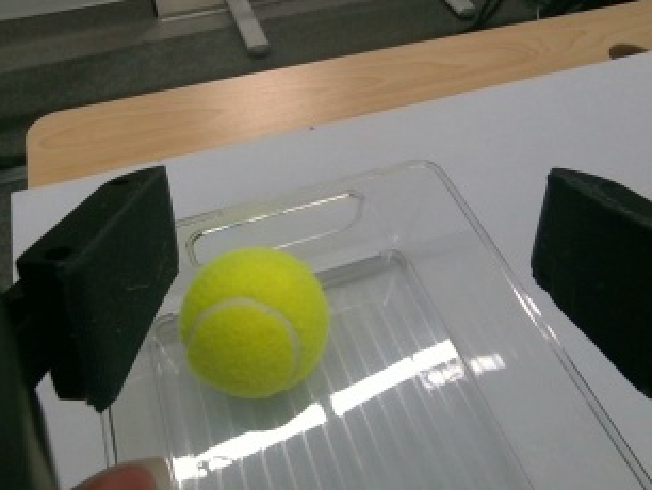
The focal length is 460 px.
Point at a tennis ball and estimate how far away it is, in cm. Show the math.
Pixel: (254, 307)
Endpoints: (180, 322), (329, 322)
Span in pixels = 329 - 180 = 149 px
Real span ≈ 6.2 cm
Depth = focal length · real span / span in pixels = 460 · 6.2 / 149 = 19.1 cm
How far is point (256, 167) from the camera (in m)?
0.314
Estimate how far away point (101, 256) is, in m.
0.073
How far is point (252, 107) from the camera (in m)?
0.381
